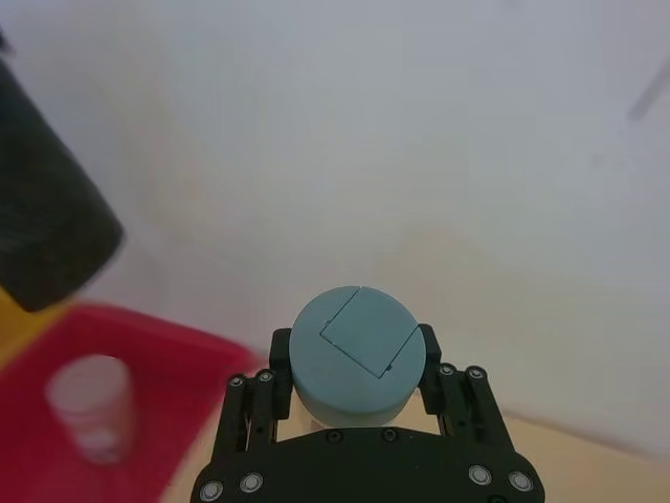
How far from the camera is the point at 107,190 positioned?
12.44 inches

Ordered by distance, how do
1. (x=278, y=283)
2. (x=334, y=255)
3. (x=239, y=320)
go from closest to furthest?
(x=334, y=255), (x=278, y=283), (x=239, y=320)

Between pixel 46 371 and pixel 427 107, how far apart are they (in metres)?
0.375

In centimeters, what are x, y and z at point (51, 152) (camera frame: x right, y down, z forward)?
(-12.1, -4.2, 17.3)

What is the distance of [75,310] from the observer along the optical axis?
1.214 ft

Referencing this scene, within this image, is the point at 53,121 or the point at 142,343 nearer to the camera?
the point at 53,121

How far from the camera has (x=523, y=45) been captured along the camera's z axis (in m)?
0.193

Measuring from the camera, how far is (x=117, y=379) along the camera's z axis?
30.1 centimetres

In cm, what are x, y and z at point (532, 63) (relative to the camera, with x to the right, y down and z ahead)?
(9.4, -9.1, 19.7)

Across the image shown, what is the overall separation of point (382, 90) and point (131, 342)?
0.311 metres

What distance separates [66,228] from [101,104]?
134 mm

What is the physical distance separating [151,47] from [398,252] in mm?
199

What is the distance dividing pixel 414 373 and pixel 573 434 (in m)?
0.248

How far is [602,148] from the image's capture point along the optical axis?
210 millimetres

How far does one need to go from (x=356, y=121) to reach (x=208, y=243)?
0.153 metres

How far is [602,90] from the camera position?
196 millimetres

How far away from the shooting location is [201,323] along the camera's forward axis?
1.213ft

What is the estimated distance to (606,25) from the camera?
180 mm

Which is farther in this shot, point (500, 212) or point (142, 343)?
point (142, 343)

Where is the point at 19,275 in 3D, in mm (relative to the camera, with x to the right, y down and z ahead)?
(-140, 10, 179)

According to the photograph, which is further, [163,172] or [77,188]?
[163,172]

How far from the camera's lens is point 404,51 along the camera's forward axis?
21.0 centimetres

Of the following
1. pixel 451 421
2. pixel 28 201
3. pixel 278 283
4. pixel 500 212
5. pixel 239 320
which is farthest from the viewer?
pixel 239 320
